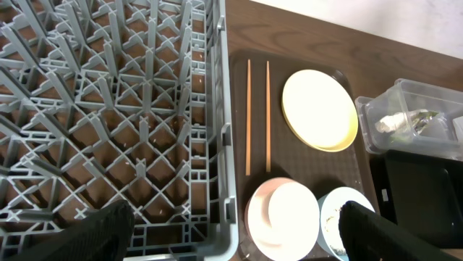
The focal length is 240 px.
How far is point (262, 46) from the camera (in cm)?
52.2
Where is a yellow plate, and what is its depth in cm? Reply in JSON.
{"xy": [317, 104], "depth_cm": 50.6}
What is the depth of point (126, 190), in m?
0.328
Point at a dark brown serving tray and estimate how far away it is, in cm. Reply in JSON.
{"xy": [325, 170], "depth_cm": 45.9}
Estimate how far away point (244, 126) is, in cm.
43.2
